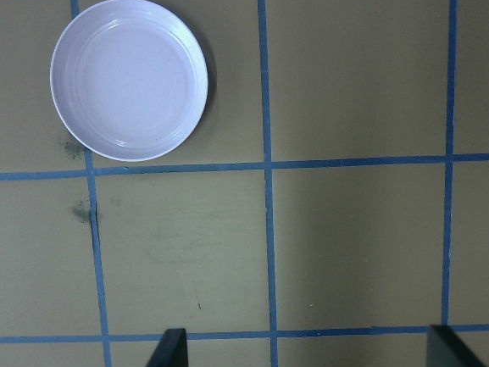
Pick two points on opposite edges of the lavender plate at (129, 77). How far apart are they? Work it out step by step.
Physical size ≈ 20.0 cm
Edge pixels: (50, 79), (208, 79)
Size in pixels = 208 − 50 = 158 px
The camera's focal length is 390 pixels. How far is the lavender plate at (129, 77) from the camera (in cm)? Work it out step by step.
Depth = focal length × physical size / size in pixels = 390 × 20.0 / 158 = 49.4 cm
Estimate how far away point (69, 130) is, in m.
0.525
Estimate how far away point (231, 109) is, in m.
0.517
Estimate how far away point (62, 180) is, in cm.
53.3
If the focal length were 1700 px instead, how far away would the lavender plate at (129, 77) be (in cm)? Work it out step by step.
Depth = focal length × physical size / size in pixels = 1700 × 20.0 / 158 = 215.2 cm
